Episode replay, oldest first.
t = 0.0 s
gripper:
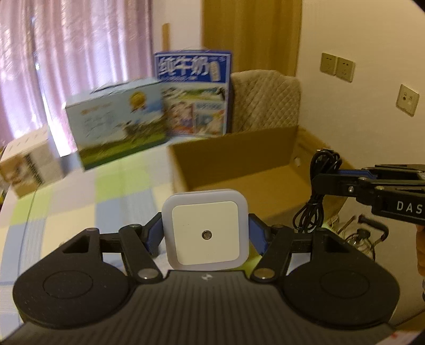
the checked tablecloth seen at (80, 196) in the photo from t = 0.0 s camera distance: 422 mm
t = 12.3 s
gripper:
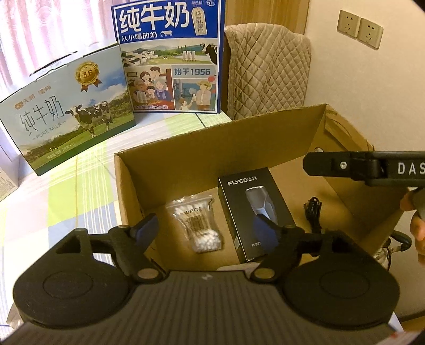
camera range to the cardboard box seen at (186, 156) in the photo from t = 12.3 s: 246 mm
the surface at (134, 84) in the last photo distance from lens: 407 mm
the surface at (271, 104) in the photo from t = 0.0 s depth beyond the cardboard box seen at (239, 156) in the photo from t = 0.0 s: 334 mm
